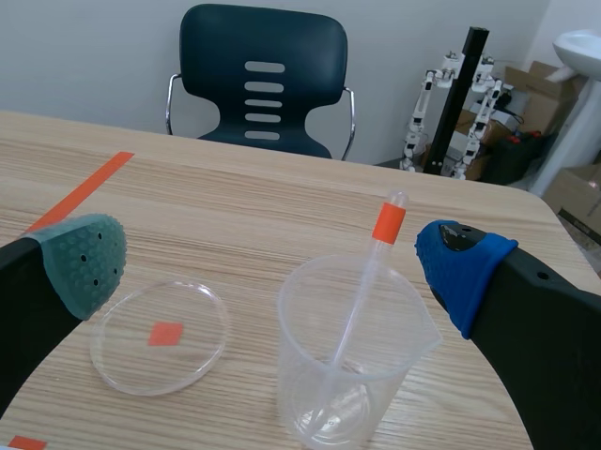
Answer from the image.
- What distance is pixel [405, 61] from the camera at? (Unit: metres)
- Maybe 1.543m.
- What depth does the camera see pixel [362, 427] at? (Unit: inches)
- Somewhere near 7.7in.
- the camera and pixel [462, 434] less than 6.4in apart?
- no
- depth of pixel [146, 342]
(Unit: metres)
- About 0.258m from the camera.
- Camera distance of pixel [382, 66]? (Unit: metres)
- About 1.509m.
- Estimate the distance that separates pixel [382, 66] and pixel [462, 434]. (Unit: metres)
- It's about 1.514m.
